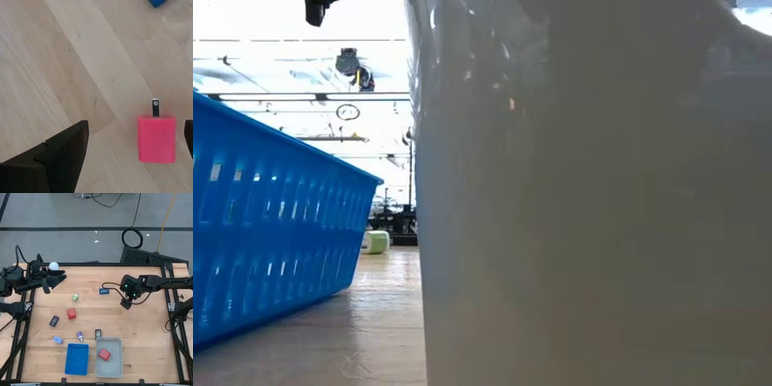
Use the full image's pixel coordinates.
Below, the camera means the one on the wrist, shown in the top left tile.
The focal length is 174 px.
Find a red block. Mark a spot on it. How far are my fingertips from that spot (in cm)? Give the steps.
Where the fingertips would meet: at (136, 126), depth ≈ 10.9 cm
Red block: at (156, 140), depth ≈ 14.5 cm
Forward = object depth − fingertip depth = 14.5 − 10.9 = 3.6 cm
Right of the fingertips ≈ 2.1 cm
Down from the fingertips ≈ 1.8 cm
Straight-line distance = √(forward² + right² + down²) = √(3.6² + 2.1² + 1.8²) = 4.5 cm
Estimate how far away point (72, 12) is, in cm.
19.6
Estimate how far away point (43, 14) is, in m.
0.20
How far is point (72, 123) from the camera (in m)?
0.20
